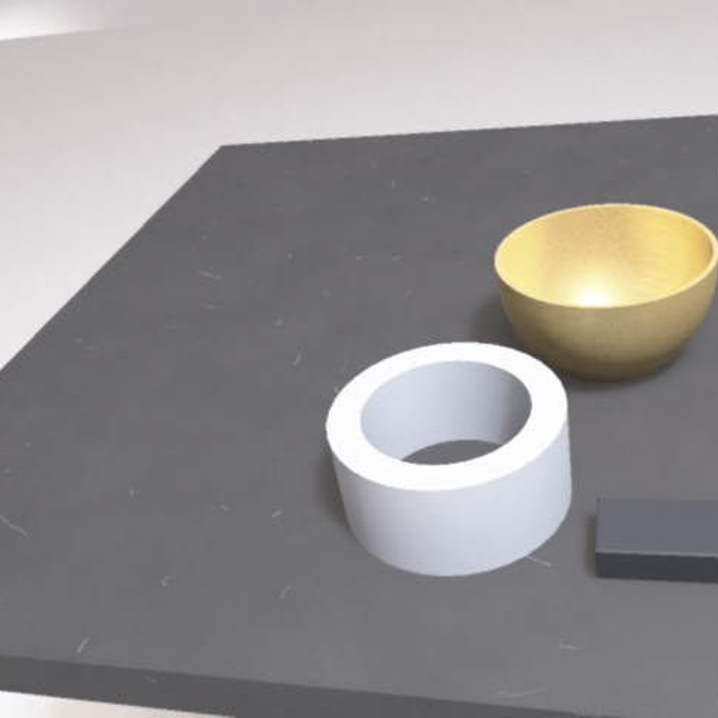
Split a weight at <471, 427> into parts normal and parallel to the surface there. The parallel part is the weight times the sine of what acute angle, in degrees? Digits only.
90

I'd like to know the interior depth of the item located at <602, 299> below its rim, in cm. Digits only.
5.8

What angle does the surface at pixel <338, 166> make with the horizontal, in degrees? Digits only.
0

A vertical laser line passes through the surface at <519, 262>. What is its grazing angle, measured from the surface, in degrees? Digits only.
8

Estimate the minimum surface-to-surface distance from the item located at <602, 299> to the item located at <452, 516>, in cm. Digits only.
2.6

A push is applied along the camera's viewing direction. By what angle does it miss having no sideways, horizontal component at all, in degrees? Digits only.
58

